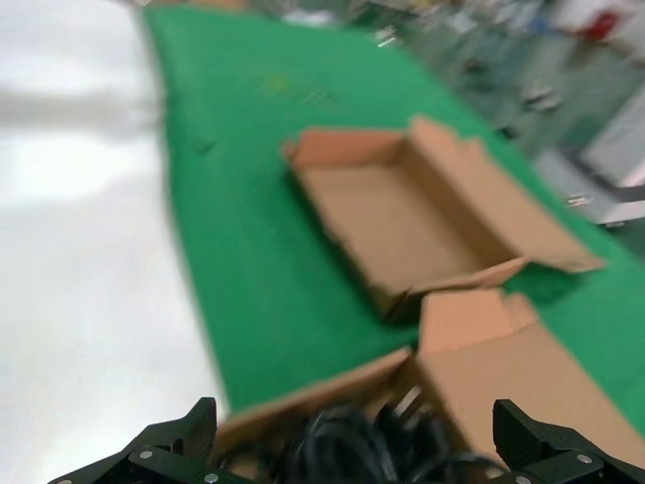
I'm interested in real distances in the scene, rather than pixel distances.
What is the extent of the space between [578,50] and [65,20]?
7151mm

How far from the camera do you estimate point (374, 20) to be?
426.0cm

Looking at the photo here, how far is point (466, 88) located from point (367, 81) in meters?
3.208

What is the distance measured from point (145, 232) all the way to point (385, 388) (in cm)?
26.4

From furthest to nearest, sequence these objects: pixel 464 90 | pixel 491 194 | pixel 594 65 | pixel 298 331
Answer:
pixel 594 65 > pixel 464 90 > pixel 491 194 > pixel 298 331

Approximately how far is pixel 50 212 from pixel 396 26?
15.574ft

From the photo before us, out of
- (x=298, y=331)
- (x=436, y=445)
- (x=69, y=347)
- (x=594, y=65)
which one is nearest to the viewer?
(x=436, y=445)

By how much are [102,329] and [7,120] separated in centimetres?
29.2

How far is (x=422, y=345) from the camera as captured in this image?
31.4 cm

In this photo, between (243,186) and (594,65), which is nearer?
(243,186)

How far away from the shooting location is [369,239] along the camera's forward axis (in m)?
0.468

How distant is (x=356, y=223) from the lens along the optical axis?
480 mm

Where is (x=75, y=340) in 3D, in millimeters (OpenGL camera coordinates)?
(-187, -72, -293)

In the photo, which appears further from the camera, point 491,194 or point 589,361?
point 491,194

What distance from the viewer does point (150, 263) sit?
1.173ft

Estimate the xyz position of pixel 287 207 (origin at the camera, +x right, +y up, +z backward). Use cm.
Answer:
(-4.3, 4.4, -46.6)

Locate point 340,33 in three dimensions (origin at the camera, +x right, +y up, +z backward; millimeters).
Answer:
(38, 515, -960)

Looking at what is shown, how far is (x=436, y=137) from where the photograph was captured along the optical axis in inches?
24.87

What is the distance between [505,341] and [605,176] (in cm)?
232.5

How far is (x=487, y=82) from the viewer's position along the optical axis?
151.18 inches

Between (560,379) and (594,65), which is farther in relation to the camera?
(594,65)

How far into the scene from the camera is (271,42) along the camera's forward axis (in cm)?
79.4

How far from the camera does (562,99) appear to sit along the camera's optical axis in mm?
4124
